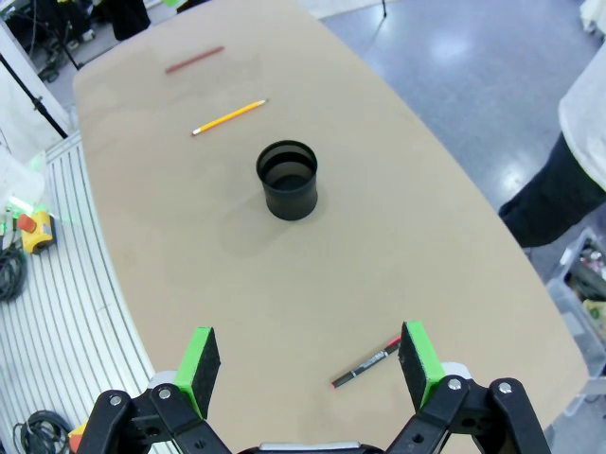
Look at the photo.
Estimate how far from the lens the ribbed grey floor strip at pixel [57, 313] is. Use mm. about 622 millimetres
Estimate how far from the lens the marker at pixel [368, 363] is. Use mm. about 444 millimetres
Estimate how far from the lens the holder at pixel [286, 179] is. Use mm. about 530 millimetres
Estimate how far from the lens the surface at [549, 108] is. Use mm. about 1792 millimetres
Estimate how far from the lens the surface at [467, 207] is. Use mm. about 527 millimetres
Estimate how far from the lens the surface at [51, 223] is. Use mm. about 691 millimetres
